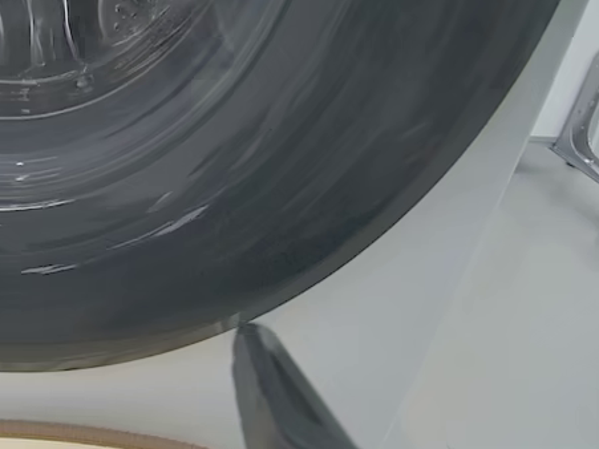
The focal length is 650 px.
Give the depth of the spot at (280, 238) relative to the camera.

13.4 in.

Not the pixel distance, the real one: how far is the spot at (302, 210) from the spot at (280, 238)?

0.7 in.

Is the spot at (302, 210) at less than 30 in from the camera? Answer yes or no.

Yes.

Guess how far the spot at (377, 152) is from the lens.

12.8 in.

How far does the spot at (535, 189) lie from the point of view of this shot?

48.6 in.

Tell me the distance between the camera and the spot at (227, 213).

13.1 in.

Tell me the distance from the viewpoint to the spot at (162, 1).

13.1 in.

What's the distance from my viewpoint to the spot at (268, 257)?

13.5 in.

